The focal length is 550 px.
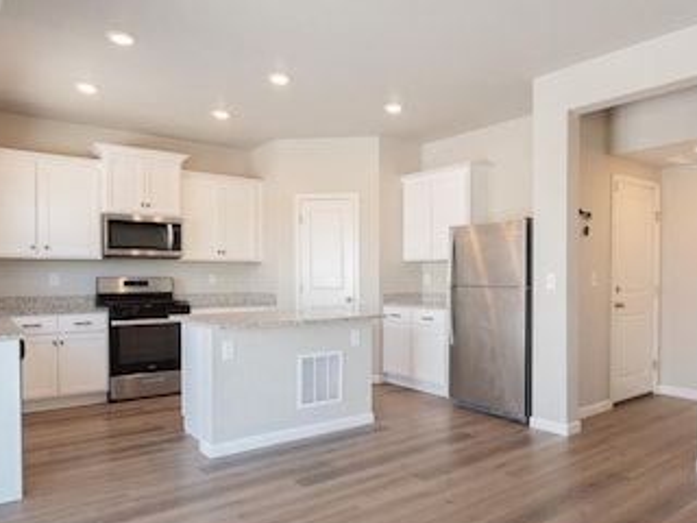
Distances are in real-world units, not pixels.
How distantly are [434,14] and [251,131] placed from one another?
315cm

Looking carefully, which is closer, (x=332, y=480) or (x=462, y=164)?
(x=332, y=480)

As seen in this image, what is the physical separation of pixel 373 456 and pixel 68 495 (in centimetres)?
180

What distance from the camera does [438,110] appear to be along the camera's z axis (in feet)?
16.9

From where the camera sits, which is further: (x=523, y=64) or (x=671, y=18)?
(x=523, y=64)

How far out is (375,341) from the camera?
240 inches

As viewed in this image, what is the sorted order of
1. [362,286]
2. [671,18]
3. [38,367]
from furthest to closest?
[362,286] → [38,367] → [671,18]

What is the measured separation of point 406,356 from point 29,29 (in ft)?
13.8

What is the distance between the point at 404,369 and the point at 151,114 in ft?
11.8

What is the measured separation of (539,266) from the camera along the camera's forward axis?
420 cm

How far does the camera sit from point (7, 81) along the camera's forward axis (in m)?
4.60

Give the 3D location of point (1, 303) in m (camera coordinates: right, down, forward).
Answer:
(-3.19, 0.41, 5.29)

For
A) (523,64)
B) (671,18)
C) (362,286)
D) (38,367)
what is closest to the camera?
(671,18)

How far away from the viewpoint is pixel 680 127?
4.27 metres

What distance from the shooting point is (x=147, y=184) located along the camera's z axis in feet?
18.6

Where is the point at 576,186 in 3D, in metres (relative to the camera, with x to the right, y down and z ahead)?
(1.74, -0.56, 4.07)

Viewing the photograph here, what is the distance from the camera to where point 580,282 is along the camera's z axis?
14.8ft

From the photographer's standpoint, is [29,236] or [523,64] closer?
[523,64]

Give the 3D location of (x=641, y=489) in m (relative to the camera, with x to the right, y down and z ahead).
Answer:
(1.69, 1.31, 2.97)

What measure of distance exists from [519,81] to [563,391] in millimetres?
2442

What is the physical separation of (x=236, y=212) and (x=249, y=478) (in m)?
3.62

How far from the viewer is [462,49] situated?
3.74 metres

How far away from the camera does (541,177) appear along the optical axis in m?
4.17
